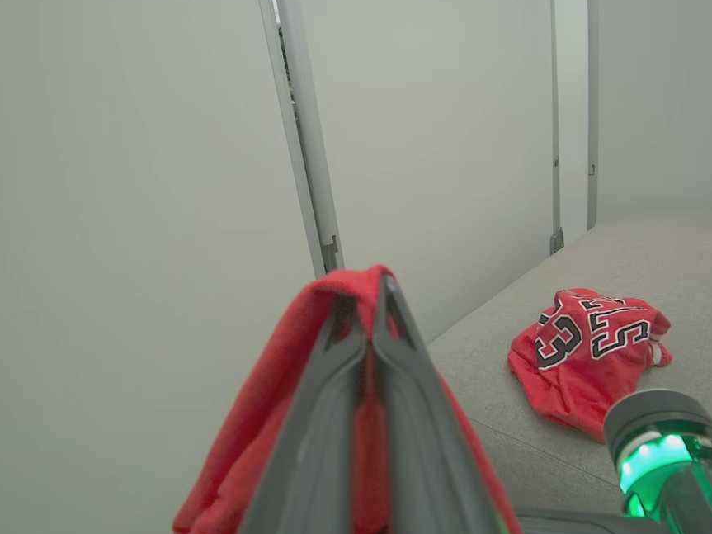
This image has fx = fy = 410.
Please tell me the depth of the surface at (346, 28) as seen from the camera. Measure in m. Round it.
0.73 metres, roughly.
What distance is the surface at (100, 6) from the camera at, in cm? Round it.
Estimated at 49 centimetres.
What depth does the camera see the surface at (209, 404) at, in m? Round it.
It's about 0.67 metres away.
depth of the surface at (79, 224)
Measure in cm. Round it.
I'd say 51 centimetres.
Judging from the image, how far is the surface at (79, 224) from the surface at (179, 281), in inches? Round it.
Looks like 6 inches.
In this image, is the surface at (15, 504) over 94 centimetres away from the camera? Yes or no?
No
